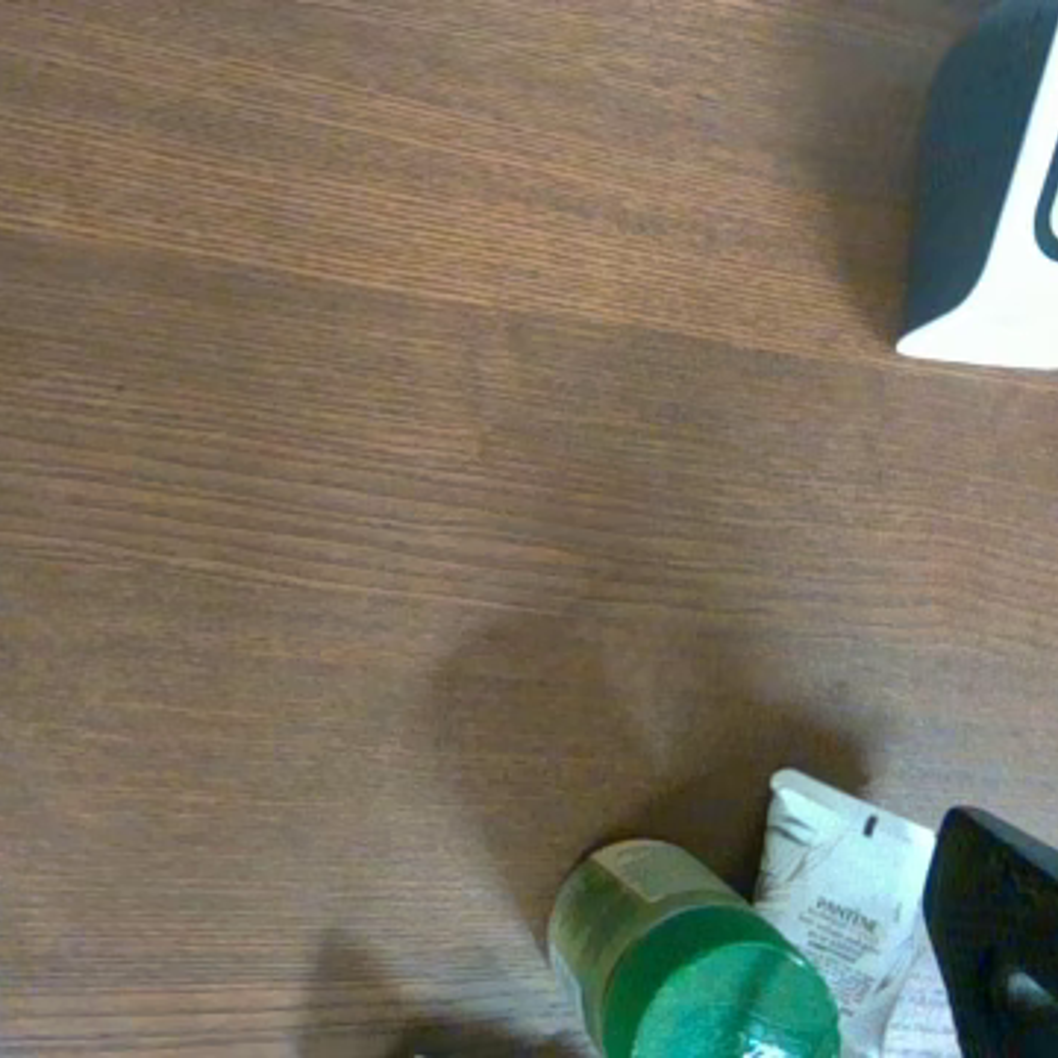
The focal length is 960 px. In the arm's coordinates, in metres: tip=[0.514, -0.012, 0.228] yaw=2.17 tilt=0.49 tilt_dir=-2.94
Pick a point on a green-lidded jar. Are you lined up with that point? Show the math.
Green-lidded jar: at (686, 980)
Going straight down, the gripper lands at: (321, 620)
Offset right in the image ≈ 0.099 m
Offset up in the image ≈ -0.096 m
Image right, in the arm's axes = (cos(yaw), sin(yaw)) = (cos(2.17), sin(2.17)) = (-0.564, 0.826)
Image up, in the arm's axes = (-sin(yaw), cos(yaw)) = (-0.826, -0.564)
Move = offset right × image right + offset up × image up = 0.099 × (-0.564, 0.826) + (-0.096) × (-0.826, -0.564) = (0.023, 0.136) m
Target = tip + move = (0.514, -0.012) + (0.023, 0.136) = (0.537, 0.124) m
Distance to move = √(0.023² + 0.136²) = 0.138 m
Lined up (within 0.02 m)? 0.138 ≥ 0.02, so no
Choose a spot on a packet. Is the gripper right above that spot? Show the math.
Packet: at (844, 853)
Going straight down, the gripper lands at: (321, 620)
Offset right in the image ≈ 0.199 m
Offset up in the image ≈ -0.091 m
Image right, in the arm's axes = (cos(yaw), sin(yaw)) = (cos(2.17), sin(2.17)) = (-0.564, 0.826)
Image up, in the arm's axes = (-sin(yaw), cos(yaw)) = (-0.826, -0.564)
Move = offset right × image right + offset up × image up = 0.199 × (-0.564, 0.826) + (-0.091) × (-0.826, -0.564) = (-0.037, 0.216) m
Target = tip + move = (0.514, -0.012) + (-0.037, 0.216) = (0.477, 0.204) m
Distance to move = √((-0.037)² + 0.216²) = 0.219 m
Lined up (within 0.02 m)? 0.219 ≥ 0.02, so no
